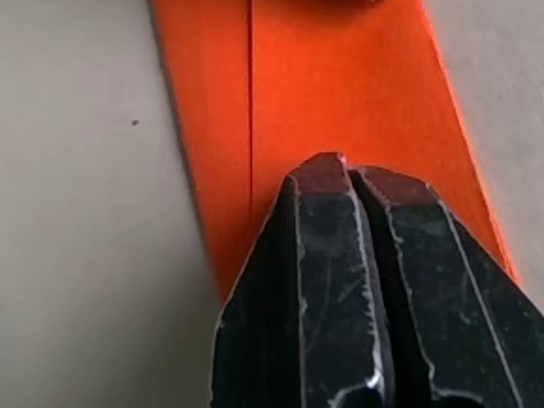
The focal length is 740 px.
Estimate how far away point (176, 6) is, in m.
0.128
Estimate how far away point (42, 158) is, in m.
0.113
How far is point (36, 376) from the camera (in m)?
0.096
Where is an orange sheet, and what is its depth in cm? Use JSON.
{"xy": [290, 70], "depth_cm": 11.9}
